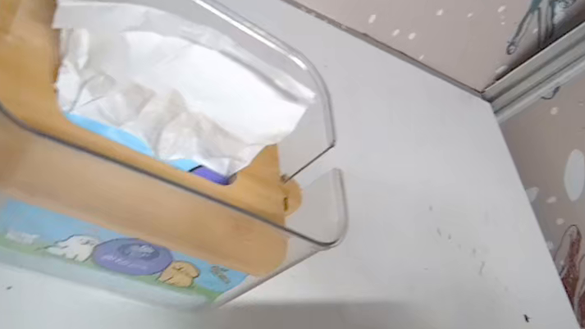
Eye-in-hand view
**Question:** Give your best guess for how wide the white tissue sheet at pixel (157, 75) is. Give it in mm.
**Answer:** 58

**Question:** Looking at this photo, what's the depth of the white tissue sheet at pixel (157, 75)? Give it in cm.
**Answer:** 24.9

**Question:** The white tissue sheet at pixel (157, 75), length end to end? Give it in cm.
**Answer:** 11.6

